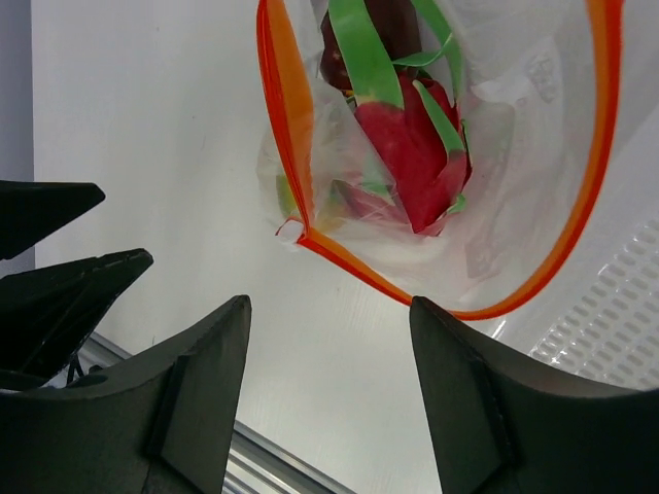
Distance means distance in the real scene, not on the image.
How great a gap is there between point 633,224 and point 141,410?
318 mm

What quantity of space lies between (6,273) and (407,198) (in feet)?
2.343

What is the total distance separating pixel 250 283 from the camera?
442 millimetres

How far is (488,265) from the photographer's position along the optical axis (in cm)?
32.4

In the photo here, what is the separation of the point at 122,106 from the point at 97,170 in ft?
0.325

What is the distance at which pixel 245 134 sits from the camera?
41.0cm

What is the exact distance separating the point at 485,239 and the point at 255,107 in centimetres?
25.1

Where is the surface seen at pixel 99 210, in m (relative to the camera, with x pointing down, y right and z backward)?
(-0.056, -0.319, -0.545)

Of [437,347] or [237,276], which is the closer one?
[437,347]

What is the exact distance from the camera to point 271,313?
437mm

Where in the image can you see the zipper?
(285, 135)

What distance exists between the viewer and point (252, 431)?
1.587ft

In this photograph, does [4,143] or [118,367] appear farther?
[4,143]

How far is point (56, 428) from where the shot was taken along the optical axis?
0.159 feet

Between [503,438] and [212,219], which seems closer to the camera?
[503,438]

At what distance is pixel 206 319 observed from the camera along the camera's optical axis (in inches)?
4.50

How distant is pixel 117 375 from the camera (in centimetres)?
7.7

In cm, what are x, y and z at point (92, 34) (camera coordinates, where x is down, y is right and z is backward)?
(-26.7, -29.7, -49.0)
